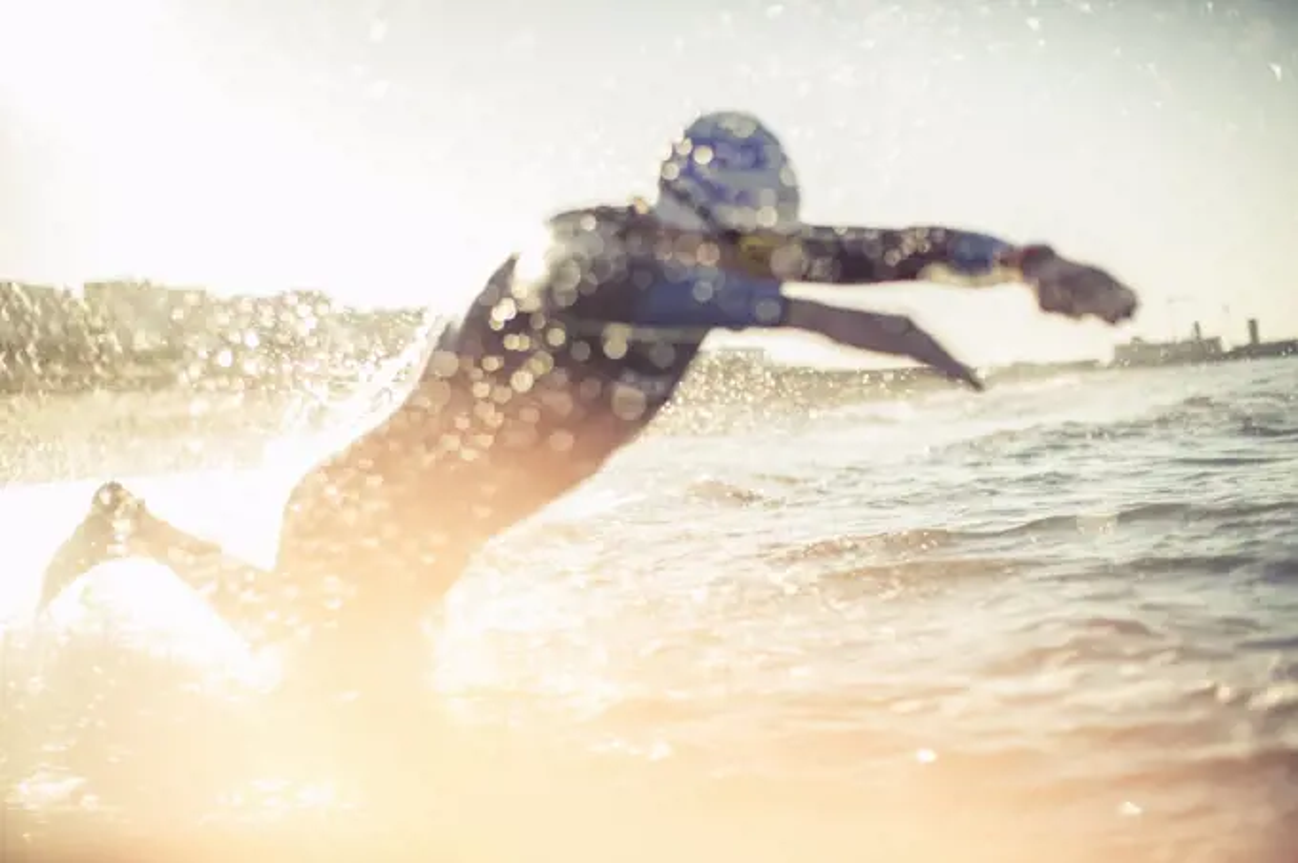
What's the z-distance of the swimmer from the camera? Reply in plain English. It's roughly 220 cm from the lens.
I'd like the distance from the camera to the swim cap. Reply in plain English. Looks like 220 cm.
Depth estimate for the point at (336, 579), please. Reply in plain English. Close to 228 cm.
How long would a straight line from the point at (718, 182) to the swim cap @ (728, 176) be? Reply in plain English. Straight line: 2 cm.
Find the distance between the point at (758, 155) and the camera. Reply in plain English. I'd say 222 cm.
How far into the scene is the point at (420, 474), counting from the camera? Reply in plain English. That's 219 cm.
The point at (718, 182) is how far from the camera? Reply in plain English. Approximately 220 cm.
